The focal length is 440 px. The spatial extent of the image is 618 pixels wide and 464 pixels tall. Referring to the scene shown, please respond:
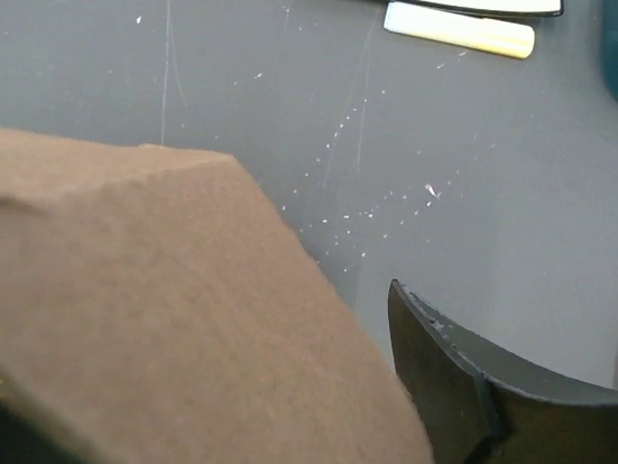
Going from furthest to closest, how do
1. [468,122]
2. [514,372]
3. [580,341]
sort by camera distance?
[468,122], [580,341], [514,372]

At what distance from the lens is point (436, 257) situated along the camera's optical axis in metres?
0.31

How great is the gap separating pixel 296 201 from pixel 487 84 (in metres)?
0.18

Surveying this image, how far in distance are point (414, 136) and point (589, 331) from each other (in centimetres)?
18.3

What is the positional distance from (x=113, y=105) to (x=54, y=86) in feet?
0.17

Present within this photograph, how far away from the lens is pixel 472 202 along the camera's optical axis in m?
0.32

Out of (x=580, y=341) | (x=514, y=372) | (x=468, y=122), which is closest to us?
(x=514, y=372)

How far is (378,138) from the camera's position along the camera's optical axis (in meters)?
0.33

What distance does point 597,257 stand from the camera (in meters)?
0.31

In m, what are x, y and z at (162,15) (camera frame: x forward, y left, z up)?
(0.361, 0.121, 0.178)

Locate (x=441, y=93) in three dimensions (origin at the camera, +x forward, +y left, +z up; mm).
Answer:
(340, -103, 108)

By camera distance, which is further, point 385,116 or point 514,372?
point 385,116

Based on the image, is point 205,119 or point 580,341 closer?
point 580,341

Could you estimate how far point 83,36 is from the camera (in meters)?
0.36

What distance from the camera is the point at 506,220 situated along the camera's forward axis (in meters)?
0.31

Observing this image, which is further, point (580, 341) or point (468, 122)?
point (468, 122)

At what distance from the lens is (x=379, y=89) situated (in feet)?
1.12

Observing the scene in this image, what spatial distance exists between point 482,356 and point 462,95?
0.974 ft

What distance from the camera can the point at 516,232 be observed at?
311 millimetres

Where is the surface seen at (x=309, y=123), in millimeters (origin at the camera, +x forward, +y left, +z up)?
(334, 0, 82)

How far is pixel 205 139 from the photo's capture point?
13.06 inches

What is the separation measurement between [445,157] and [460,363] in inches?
10.50

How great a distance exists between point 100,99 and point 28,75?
0.06m
